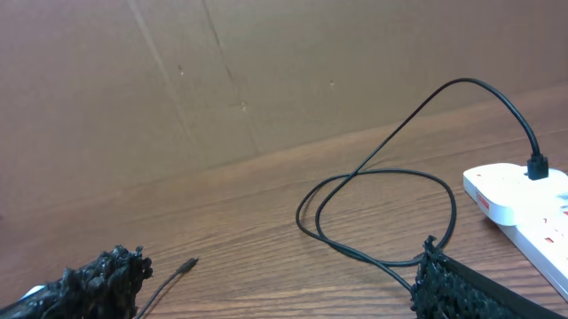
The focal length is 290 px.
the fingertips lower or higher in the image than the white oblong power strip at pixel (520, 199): Lower
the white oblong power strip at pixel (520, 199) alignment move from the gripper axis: Right: 21.3 cm, then down: 6.9 cm
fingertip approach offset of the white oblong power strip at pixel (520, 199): 14.7 cm
